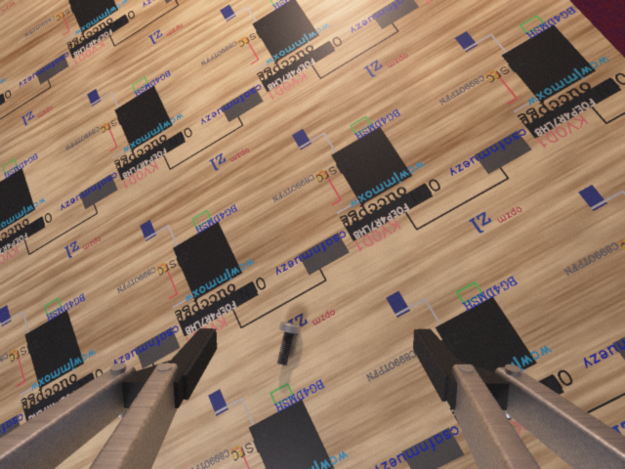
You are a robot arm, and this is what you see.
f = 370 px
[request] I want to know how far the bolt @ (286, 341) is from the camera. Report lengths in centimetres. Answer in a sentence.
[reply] In this image, the depth of the bolt @ (286, 341) is roughly 26.0 cm.
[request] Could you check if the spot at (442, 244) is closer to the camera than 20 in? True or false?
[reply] True
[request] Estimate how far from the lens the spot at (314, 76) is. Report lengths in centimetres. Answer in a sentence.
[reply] The range from the camera to the spot at (314, 76) is 30.9 cm.
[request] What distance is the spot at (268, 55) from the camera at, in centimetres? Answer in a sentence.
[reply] The depth of the spot at (268, 55) is 32.2 cm.
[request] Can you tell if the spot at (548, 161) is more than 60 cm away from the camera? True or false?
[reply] False
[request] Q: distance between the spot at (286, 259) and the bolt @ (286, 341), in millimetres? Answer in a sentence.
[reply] The spot at (286, 259) and the bolt @ (286, 341) are 61 mm apart.
